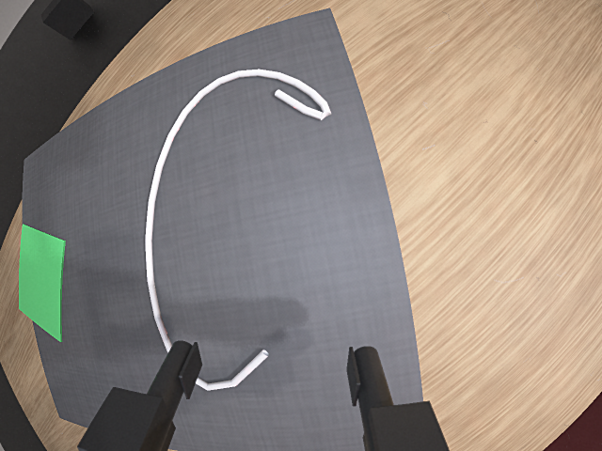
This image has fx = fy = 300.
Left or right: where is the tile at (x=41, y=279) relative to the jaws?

Left, I think.

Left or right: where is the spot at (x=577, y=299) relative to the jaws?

Right, I think.

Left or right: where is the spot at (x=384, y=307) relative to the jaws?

Right, I think.

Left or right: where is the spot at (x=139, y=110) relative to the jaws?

Left, I think.

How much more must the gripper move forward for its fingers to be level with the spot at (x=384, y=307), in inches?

1.7in forward.

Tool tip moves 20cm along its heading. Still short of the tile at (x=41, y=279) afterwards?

no

